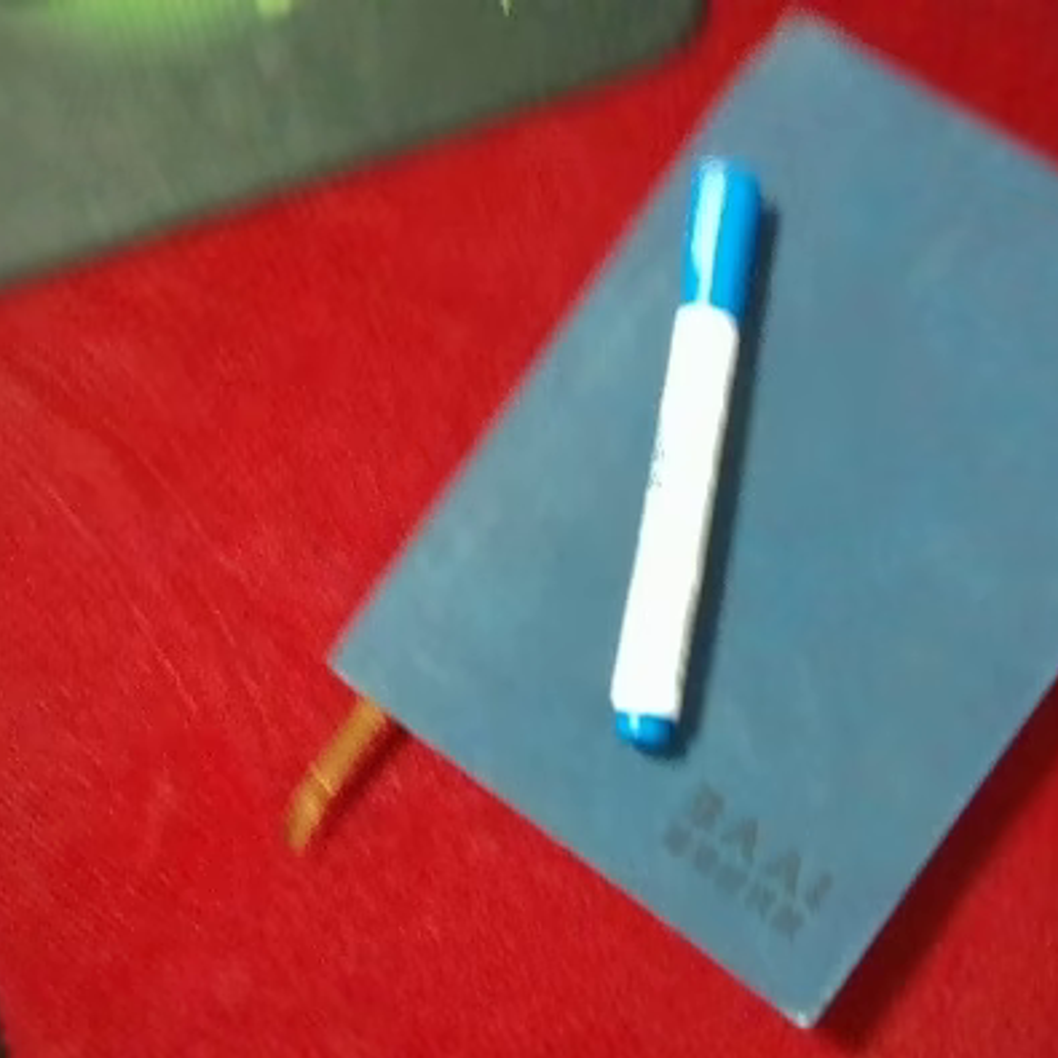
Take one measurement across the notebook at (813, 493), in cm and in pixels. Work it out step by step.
Actual size ~ 21.4 cm
Edges: (566, 844), (1047, 164)
Size in the image = sqrt((1047 - 566)**2 + (844 - 164)**2) = 833 px
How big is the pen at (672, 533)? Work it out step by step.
Actual size ~ 15.2 cm
Edges: (638, 745), (733, 164)
Size in the image = sqrt((733 - 638)**2 + (745 - 164)**2) = 589 px
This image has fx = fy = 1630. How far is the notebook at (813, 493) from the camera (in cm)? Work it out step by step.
Distance from the camera = focal length * actual size / size in the image = 1630 * 21.4 / 833 = 41.9 cm
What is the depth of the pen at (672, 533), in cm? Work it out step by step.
Distance from the camera = focal length * actual size / size in the image = 1630 * 15.2 / 589 = 42.1 cm
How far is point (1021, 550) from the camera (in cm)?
41.0
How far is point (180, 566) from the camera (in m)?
0.462
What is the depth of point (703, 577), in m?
0.422
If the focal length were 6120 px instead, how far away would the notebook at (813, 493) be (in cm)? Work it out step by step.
Distance from the camera = focal length * actual size / size in the image = 6120 * 21.4 / 833 = 157.2 cm
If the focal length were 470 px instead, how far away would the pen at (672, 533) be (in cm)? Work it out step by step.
Distance from the camera = focal length * actual size / size in the image = 470 * 15.2 / 589 = 12.1 cm
